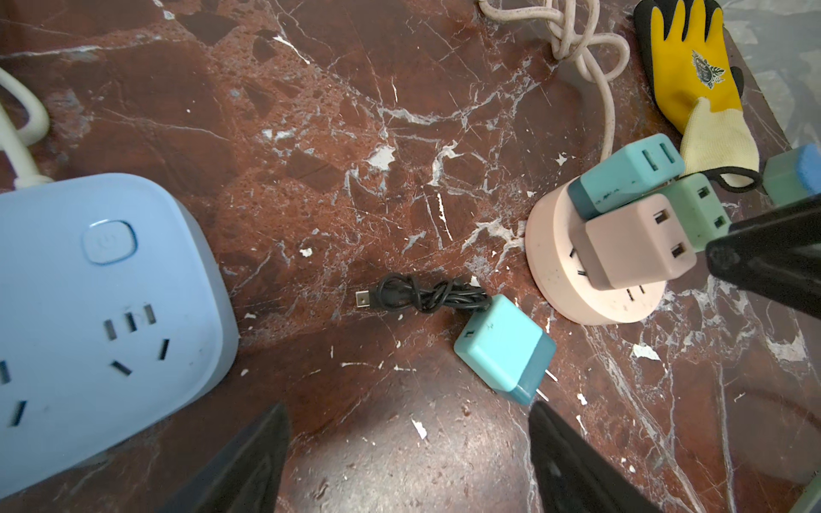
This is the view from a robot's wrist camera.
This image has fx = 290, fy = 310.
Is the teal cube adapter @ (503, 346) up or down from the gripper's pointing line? Down
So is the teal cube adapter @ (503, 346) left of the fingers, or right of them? Right
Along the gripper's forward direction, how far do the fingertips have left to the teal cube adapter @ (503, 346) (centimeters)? Roughly 5.9 centimeters
